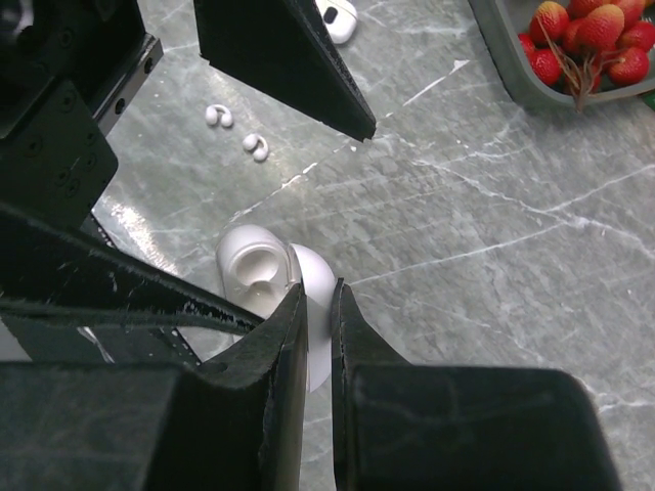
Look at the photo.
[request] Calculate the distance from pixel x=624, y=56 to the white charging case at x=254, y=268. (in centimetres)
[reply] 48.8 centimetres
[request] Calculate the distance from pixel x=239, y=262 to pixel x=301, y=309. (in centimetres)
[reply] 3.3 centimetres
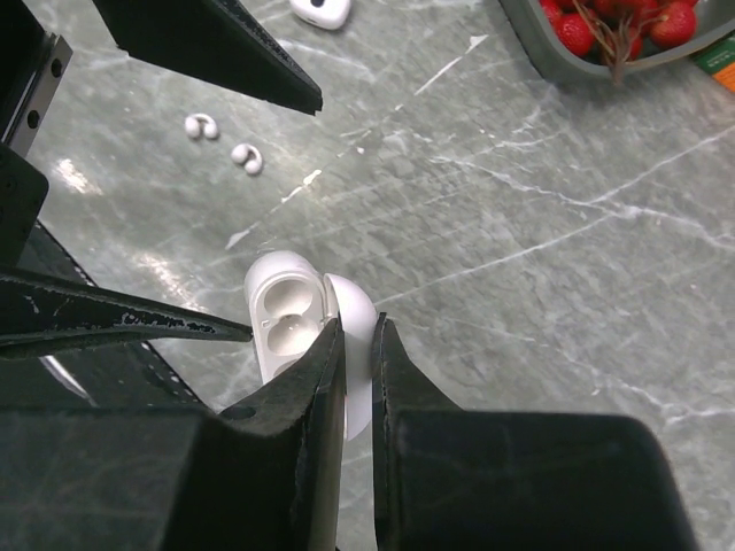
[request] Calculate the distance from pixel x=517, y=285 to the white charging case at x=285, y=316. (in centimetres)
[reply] 33.8 centimetres
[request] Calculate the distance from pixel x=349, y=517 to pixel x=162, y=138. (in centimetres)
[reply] 38.7 centimetres
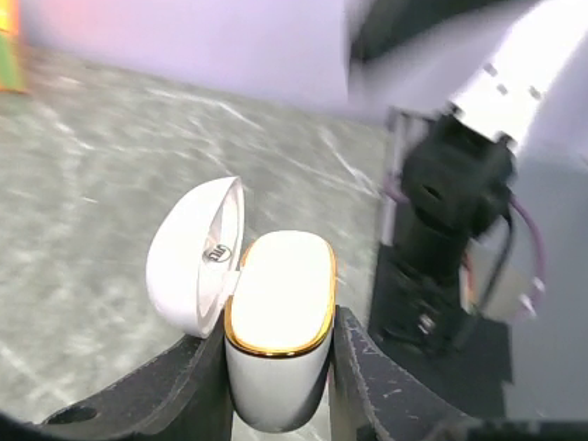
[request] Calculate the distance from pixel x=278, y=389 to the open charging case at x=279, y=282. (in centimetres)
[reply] 2.5 centimetres
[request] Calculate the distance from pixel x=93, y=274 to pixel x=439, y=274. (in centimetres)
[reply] 30.0 centimetres
